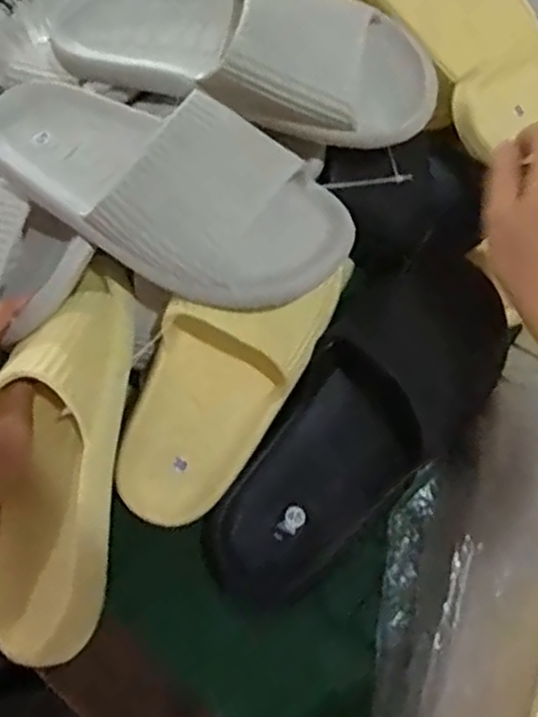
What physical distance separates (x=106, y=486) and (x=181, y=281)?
0.13 metres

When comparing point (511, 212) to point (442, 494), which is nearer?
point (511, 212)

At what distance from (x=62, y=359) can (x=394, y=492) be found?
0.764 feet

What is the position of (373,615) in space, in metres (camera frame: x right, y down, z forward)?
(0.067, 0.162, 0.470)

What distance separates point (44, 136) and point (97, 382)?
0.577 feet

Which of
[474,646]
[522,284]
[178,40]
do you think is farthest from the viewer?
[178,40]

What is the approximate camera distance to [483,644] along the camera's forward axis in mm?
435

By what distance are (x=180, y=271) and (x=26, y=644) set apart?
22.3cm

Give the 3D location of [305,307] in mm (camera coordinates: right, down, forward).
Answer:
(25, -35, 483)

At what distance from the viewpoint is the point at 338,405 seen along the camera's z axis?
50.7cm

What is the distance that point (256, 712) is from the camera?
0.46 m

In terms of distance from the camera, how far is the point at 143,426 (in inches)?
19.46

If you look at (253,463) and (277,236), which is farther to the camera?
(253,463)

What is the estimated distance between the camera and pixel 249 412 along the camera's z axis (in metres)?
0.50

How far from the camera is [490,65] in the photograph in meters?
0.53

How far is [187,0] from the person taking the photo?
1.619ft

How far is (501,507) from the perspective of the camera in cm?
47.4

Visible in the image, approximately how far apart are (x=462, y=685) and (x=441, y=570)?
6.6cm

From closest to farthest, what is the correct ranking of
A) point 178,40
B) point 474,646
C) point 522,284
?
point 522,284, point 474,646, point 178,40

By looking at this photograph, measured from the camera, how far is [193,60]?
484mm

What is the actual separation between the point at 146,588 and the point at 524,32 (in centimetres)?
50.9

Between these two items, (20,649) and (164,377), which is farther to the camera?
(164,377)

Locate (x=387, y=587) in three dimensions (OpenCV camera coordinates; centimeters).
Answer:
(7.7, 14.7, 47.5)
